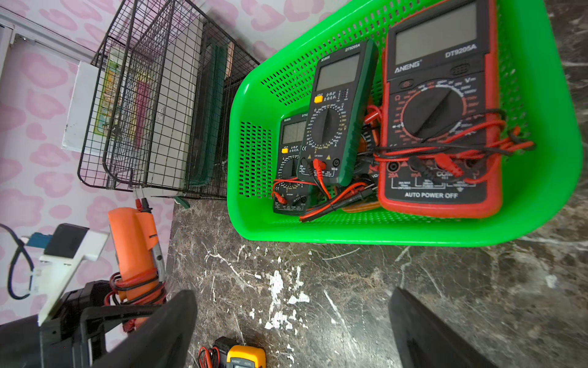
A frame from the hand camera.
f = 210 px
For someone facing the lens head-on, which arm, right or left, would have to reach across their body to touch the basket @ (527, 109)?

right

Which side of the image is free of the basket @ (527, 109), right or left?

left

